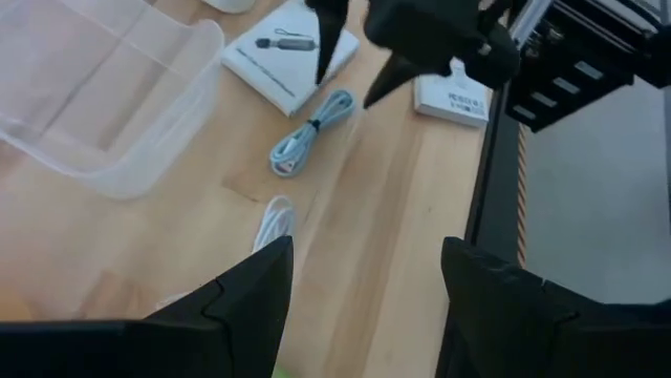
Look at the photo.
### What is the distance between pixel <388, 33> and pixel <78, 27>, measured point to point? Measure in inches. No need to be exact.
11 inches.

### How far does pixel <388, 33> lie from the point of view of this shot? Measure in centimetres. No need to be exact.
17 centimetres.

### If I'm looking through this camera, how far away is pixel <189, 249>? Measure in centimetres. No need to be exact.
26 centimetres.

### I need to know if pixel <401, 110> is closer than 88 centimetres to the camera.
Yes.

